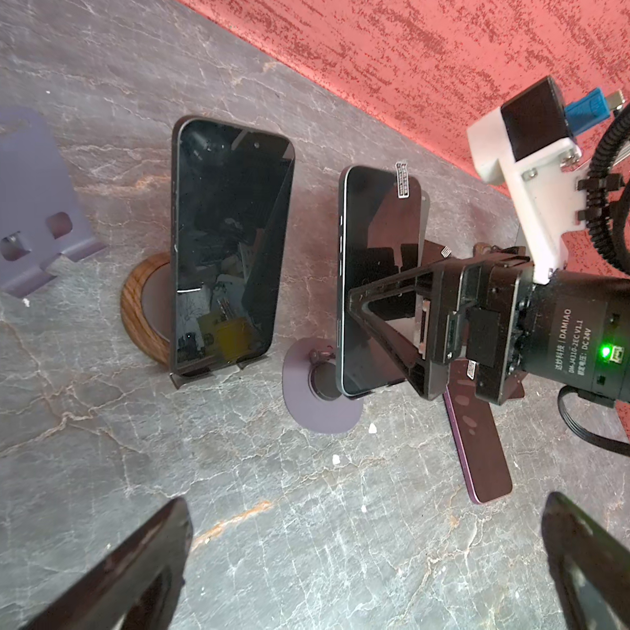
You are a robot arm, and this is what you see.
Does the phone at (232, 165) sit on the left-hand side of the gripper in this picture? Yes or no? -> yes
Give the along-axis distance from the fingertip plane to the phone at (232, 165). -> 150 mm
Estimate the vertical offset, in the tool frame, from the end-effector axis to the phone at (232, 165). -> 68 mm up
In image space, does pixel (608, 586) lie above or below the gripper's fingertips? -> below
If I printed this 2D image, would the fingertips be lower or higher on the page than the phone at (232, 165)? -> lower
